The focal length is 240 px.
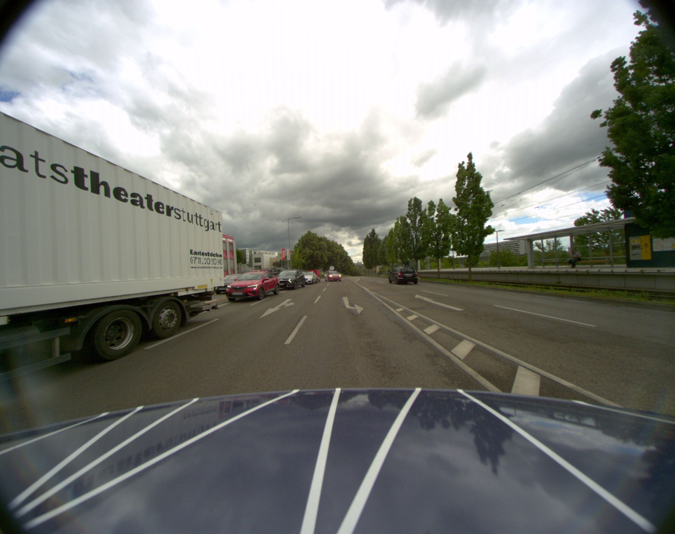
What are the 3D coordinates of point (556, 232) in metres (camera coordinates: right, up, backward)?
(15.25, 2.61, -16.58)

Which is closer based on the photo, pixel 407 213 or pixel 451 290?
pixel 451 290

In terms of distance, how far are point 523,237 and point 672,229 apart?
13954mm

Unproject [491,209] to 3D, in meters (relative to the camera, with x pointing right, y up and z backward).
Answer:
(11.17, 4.40, -17.40)

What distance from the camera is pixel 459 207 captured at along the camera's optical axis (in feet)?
59.5

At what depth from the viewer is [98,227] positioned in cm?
415

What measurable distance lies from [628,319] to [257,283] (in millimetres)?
13918

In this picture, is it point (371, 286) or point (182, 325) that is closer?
point (182, 325)

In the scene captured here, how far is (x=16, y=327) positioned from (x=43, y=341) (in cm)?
92

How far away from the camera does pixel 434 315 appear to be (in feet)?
26.5

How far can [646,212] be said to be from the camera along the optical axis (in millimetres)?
7435

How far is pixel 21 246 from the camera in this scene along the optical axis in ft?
10.4

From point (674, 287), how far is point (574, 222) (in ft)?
85.9

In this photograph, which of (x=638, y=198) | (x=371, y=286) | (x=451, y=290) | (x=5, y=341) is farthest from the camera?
(x=371, y=286)

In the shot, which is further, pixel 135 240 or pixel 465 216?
pixel 465 216

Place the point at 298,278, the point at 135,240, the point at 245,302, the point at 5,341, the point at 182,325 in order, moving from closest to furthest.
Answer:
the point at 5,341 → the point at 135,240 → the point at 182,325 → the point at 245,302 → the point at 298,278

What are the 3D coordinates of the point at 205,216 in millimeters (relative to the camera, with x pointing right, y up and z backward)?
(-4156, 1671, -7392)

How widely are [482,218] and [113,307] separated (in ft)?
65.6

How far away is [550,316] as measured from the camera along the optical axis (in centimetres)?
715

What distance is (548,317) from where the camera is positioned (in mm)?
7098

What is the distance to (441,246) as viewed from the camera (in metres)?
22.0

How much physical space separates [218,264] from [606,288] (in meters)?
20.3

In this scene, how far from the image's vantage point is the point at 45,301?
11.2 ft
